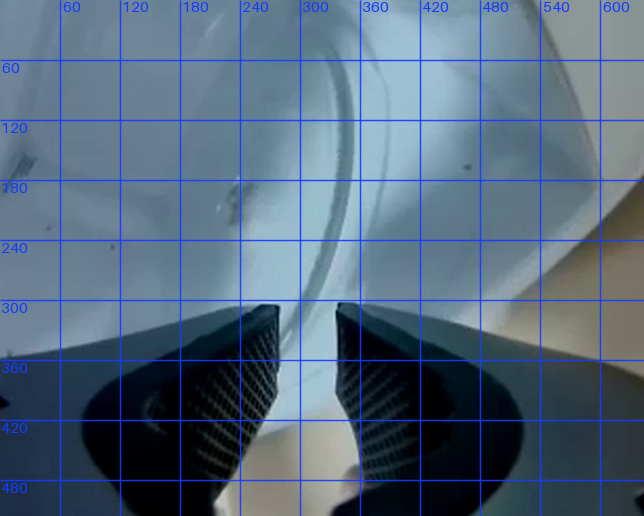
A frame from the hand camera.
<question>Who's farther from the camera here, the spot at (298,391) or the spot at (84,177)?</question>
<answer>the spot at (84,177)</answer>
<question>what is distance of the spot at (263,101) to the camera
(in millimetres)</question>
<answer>around 208 mm</answer>
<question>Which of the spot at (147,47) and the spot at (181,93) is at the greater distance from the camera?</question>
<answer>the spot at (181,93)</answer>
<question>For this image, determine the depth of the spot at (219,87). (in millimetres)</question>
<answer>around 247 mm</answer>
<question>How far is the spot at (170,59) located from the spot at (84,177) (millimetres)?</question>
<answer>around 157 mm</answer>
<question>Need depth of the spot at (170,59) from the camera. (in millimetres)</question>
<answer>around 212 mm</answer>
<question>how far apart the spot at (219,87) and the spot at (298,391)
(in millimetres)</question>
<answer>around 247 mm</answer>
